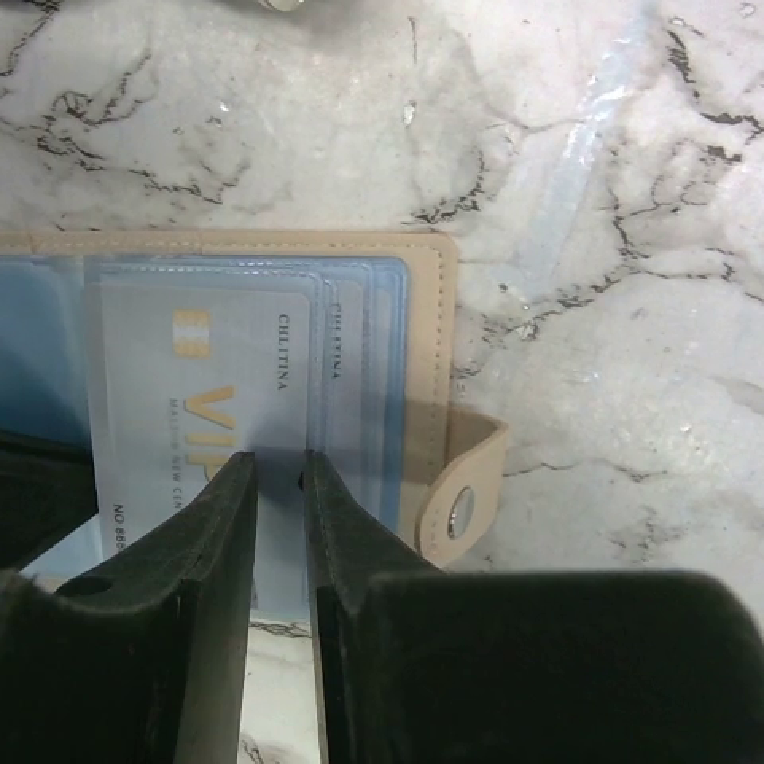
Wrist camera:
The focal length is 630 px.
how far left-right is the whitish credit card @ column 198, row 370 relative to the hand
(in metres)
0.019 meters left

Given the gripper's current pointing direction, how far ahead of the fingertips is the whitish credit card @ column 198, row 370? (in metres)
0.019 meters

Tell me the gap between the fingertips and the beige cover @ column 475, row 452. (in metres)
0.049 meters

